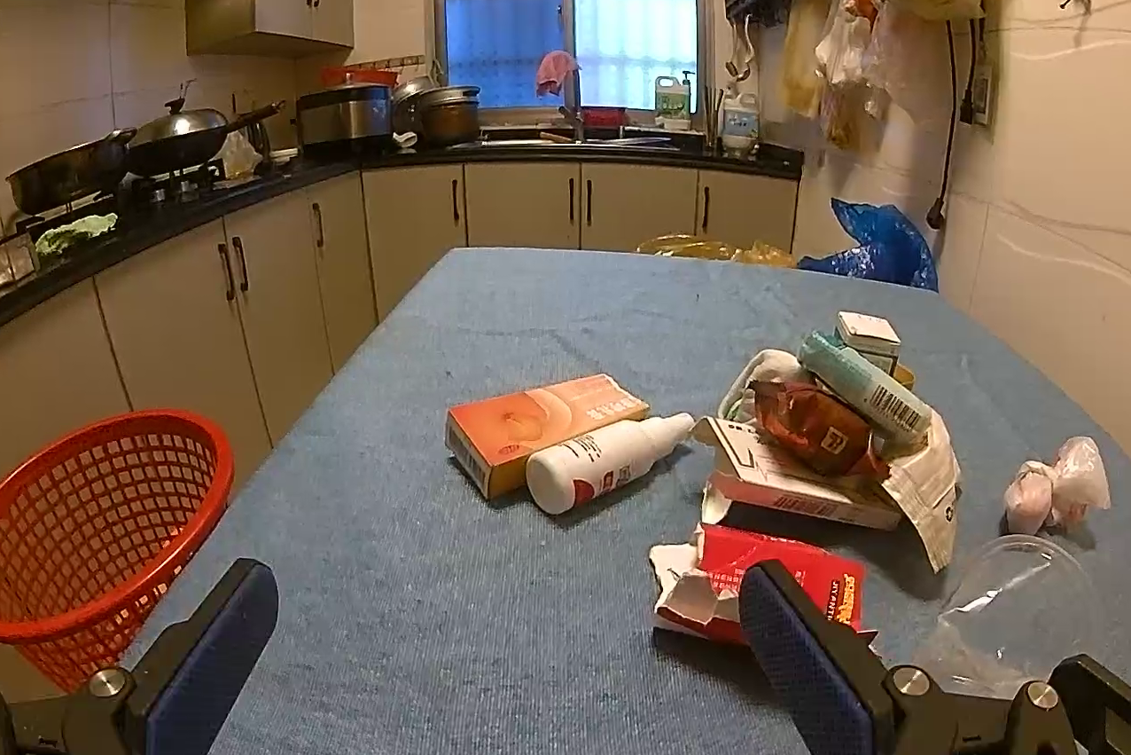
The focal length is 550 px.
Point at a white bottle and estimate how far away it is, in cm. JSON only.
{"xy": [603, 463], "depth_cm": 24.9}
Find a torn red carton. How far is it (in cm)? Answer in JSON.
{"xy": [815, 570], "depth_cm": 19.1}
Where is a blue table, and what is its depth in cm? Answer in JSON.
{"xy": [479, 703], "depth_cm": 16.7}
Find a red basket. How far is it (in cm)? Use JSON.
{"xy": [89, 525], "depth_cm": 31.3}
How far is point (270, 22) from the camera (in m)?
1.323
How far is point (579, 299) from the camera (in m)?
0.509
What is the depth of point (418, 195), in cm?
168.0
